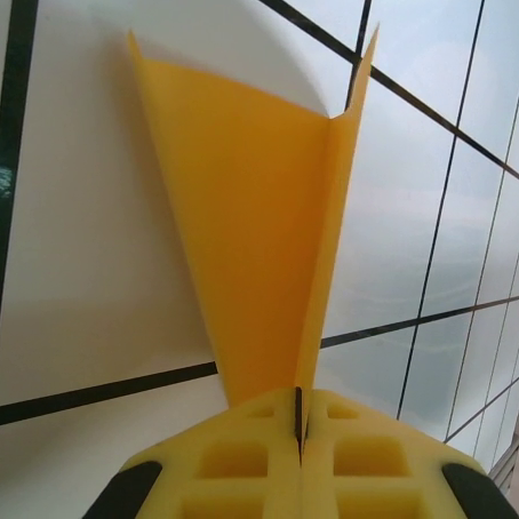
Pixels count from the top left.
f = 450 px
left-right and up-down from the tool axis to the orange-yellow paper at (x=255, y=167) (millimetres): left 12, then up 38
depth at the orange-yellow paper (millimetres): 121
